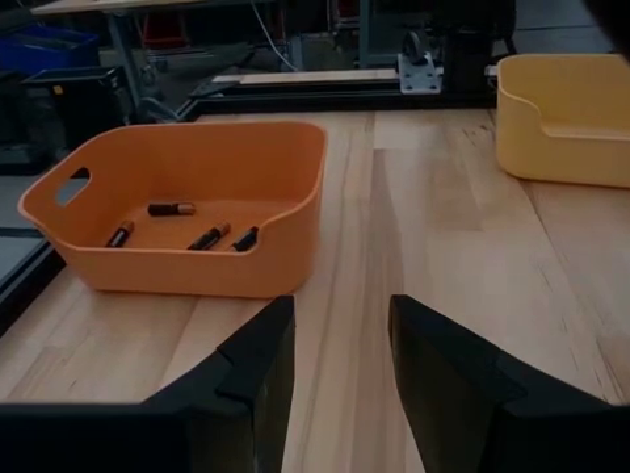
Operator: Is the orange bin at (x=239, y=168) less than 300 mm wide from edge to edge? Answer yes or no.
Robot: yes
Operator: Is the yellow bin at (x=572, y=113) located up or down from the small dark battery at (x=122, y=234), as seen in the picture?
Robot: up
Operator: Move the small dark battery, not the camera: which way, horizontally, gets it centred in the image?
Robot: right
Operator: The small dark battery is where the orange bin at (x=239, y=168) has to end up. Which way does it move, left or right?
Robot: left
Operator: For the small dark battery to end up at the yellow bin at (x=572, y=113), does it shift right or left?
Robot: right
